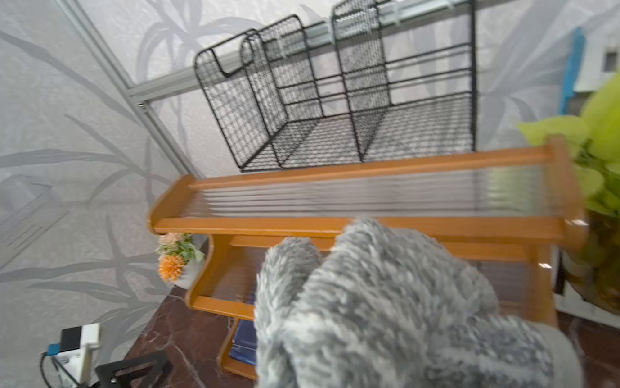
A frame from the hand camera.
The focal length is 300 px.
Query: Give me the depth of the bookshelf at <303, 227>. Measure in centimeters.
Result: ~32.9 cm.
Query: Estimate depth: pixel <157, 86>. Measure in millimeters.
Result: ~732 mm.
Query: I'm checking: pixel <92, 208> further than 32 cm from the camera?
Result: Yes.
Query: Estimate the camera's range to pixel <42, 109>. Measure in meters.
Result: ~0.638 m.
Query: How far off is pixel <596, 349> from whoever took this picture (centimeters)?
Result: ~38.9 cm.
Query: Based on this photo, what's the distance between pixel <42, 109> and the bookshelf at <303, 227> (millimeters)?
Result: ~655 mm.
